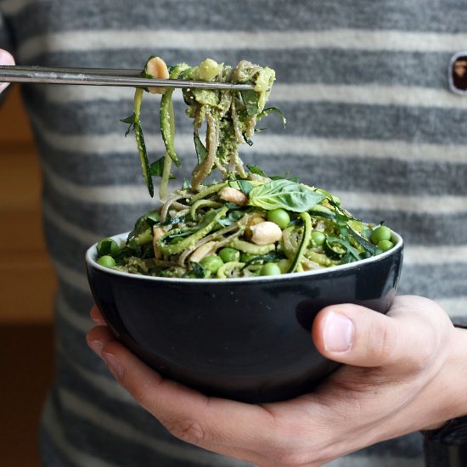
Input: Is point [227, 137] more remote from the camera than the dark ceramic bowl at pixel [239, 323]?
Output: yes
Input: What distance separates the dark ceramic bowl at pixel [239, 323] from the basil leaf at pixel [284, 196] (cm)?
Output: 7.2
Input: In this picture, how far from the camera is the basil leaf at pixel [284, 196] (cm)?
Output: 51.6
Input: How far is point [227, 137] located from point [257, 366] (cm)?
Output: 13.2
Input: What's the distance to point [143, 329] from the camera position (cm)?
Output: 49.9
